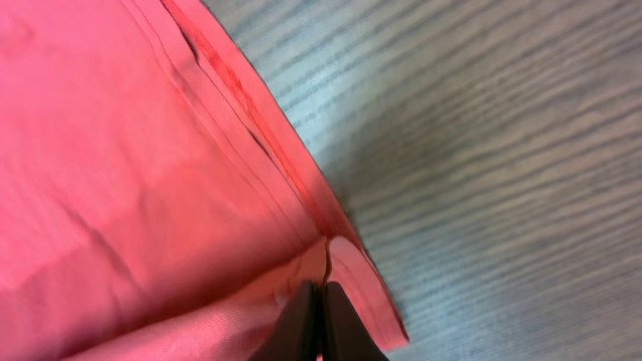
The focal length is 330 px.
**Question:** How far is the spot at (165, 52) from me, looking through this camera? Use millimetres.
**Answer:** 182 mm

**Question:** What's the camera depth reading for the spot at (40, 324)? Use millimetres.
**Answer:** 232 mm

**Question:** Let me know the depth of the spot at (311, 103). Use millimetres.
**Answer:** 182 mm

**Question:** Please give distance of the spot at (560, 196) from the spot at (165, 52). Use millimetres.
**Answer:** 235 mm

